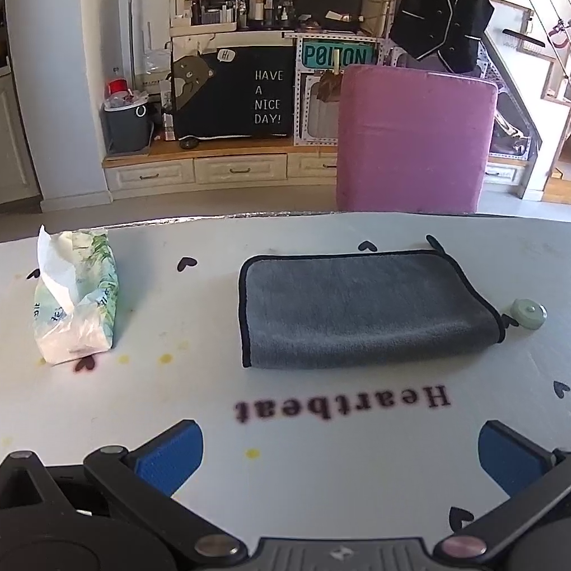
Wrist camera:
(1) If someone accidentally deleted half the image and the pink cushion at 414,131 vanished, which half went, left or right?
Solution: Right
(2) If the camera panned right, would the pink cushion at 414,131's distance from the centre of the view grow?
Solution: No
